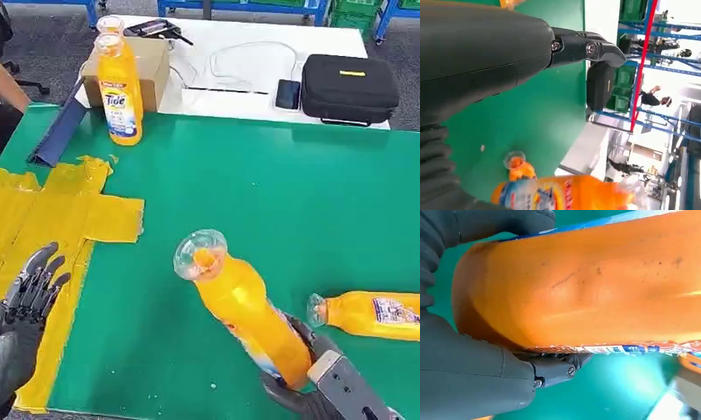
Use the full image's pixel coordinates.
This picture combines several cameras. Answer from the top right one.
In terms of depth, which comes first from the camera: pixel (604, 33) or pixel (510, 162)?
pixel (510, 162)
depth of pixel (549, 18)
around 22.3 inches
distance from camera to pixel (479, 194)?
around 19.5 inches
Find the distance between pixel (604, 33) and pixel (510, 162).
around 33.2 inches
